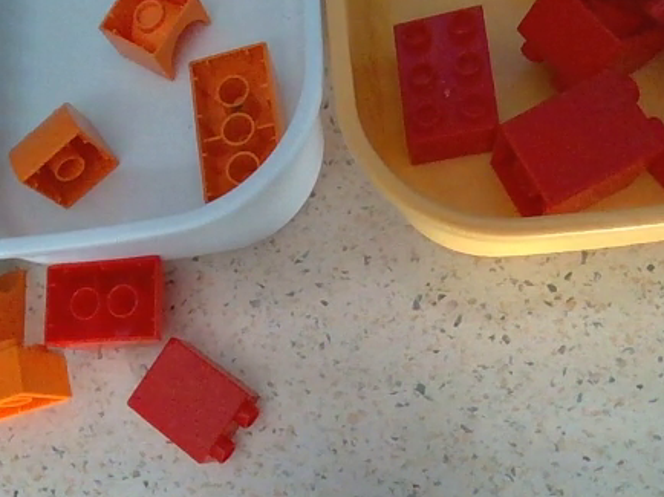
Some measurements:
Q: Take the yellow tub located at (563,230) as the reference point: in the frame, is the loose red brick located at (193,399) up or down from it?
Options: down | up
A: down
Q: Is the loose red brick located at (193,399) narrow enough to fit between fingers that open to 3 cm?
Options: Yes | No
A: No
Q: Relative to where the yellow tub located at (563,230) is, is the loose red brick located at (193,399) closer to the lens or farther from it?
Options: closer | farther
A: farther
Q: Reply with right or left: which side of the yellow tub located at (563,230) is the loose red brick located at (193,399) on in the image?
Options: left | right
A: left
